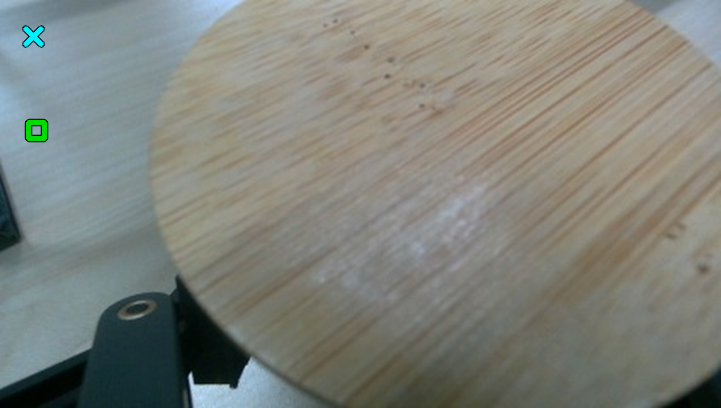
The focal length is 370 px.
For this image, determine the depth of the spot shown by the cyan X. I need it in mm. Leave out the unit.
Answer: 183
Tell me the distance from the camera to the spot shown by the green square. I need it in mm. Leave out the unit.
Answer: 151
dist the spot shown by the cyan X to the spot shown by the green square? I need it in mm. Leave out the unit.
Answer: 69
